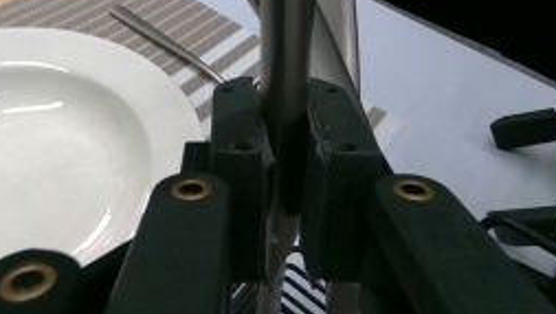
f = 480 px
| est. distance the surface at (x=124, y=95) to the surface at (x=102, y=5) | 5.6 inches |
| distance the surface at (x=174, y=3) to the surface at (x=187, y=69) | 3.3 inches |
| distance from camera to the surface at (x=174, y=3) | 15.4 inches |
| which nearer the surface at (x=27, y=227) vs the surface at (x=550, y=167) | the surface at (x=27, y=227) |
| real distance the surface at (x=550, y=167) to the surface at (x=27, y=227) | 13.3 inches |
